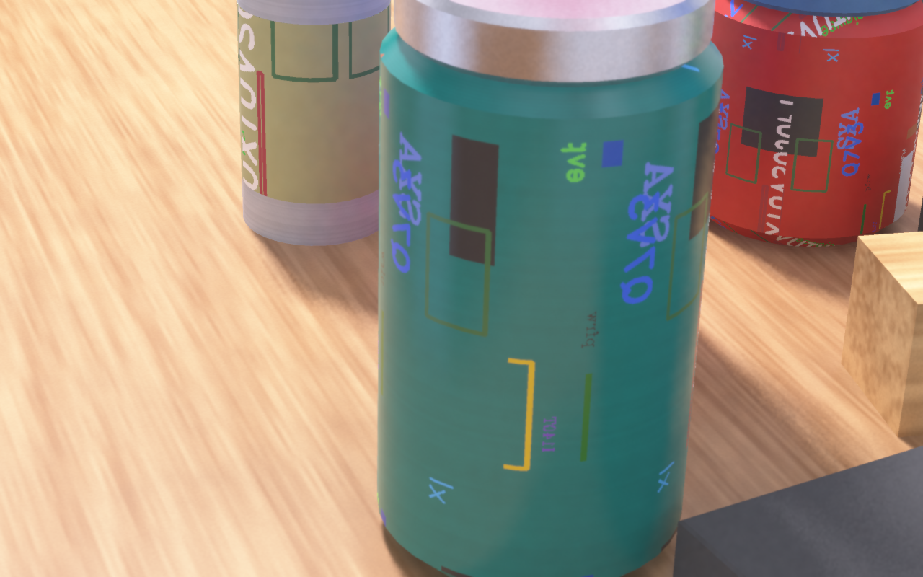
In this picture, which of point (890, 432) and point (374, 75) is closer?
point (890, 432)

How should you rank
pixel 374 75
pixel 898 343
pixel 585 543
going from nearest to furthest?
pixel 585 543
pixel 898 343
pixel 374 75

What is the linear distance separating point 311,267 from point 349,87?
0.191 feet

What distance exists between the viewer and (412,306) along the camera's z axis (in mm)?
433

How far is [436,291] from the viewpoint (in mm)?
425

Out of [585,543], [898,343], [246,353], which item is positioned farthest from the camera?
[246,353]

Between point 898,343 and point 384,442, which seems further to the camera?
point 898,343

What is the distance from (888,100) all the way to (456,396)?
0.773ft

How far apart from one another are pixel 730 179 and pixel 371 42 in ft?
0.41

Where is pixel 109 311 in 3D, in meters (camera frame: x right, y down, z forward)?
(-0.106, 0.007, 0.580)

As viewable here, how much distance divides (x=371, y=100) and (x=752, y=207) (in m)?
0.13

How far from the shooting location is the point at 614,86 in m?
0.40

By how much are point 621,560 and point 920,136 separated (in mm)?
317

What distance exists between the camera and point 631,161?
15.93 inches

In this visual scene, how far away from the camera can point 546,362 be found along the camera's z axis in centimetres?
42.3

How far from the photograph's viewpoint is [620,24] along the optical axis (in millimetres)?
393

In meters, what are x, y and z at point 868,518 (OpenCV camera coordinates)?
(0.096, 0.054, 0.456)

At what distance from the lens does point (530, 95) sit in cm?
39.8

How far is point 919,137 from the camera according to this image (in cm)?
71.5

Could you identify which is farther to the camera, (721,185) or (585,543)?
(721,185)

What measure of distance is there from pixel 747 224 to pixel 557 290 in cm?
22.5

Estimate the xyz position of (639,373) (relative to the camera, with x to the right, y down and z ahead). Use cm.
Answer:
(4.0, 1.9, 43.2)

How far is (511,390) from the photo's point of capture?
0.43 m
